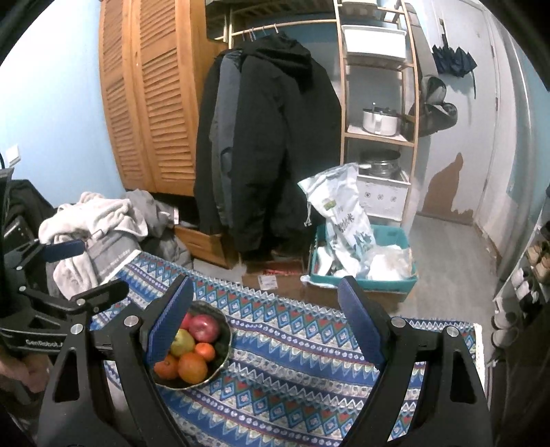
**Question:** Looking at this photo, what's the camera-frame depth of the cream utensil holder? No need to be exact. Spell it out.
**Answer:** not in this picture

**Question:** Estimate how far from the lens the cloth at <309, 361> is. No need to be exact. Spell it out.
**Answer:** fifteen inches

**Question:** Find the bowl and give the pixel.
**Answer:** <225, 339>

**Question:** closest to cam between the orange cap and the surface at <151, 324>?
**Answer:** no orange cap in view

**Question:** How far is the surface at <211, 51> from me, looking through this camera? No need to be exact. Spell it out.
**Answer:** twenty-four inches

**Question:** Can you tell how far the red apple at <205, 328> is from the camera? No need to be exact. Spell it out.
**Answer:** sixteen inches

